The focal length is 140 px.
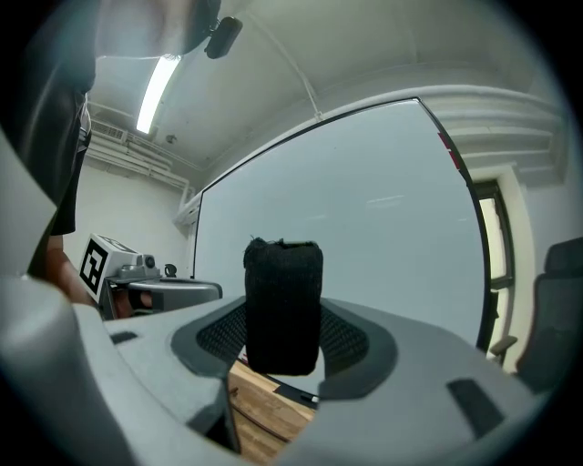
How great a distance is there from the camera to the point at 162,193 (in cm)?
200.9

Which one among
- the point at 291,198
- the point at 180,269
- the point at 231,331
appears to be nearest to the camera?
the point at 231,331

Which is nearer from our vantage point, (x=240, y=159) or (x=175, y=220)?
(x=240, y=159)

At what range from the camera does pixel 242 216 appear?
1.818ft

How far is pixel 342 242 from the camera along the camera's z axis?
0.332 m

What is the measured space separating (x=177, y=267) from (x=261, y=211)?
8.519 ft

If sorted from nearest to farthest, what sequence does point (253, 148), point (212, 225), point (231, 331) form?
1. point (231, 331)
2. point (212, 225)
3. point (253, 148)

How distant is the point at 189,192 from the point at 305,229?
282.7cm

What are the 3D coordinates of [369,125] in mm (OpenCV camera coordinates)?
(250, -333, 329)

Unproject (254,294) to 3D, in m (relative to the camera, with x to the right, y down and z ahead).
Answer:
(-0.024, 0.043, 0.089)

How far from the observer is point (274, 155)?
52.0 centimetres

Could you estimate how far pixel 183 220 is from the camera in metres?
2.164

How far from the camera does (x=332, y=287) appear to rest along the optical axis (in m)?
0.324

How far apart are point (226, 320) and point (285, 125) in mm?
1962

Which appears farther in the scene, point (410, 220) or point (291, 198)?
point (291, 198)

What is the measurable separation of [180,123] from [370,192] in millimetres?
2720

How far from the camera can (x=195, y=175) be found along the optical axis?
7.773ft

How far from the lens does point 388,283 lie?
0.848ft

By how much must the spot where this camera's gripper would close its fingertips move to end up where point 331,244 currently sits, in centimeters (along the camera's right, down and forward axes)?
(11.6, -2.1, 24.0)

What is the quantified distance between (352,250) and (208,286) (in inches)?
11.95

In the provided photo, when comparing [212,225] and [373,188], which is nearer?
[373,188]

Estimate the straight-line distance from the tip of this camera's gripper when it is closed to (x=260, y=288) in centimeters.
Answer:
2.6

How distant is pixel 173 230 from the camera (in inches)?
83.75

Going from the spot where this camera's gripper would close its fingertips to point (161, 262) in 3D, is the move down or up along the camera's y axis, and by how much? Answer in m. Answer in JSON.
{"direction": "down", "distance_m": 0.484}

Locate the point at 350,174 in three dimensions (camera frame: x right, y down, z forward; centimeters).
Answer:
(16.9, -16.0, 34.6)

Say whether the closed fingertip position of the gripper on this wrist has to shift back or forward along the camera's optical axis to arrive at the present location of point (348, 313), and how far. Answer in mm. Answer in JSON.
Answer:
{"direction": "back", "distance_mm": 40}

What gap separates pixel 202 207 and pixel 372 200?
913 millimetres
